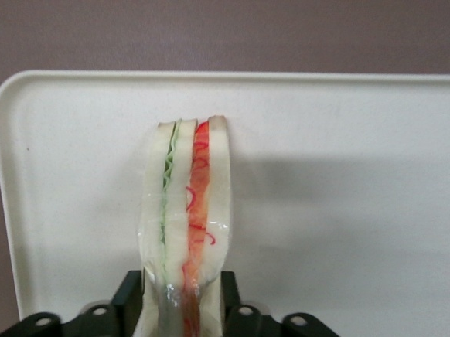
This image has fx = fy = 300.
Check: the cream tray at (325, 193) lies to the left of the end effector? No
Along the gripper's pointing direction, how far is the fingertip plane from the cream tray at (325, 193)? 5.7 centimeters or so.
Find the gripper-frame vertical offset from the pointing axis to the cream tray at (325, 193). You'd move 4.0 centimeters up.
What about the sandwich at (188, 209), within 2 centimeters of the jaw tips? No
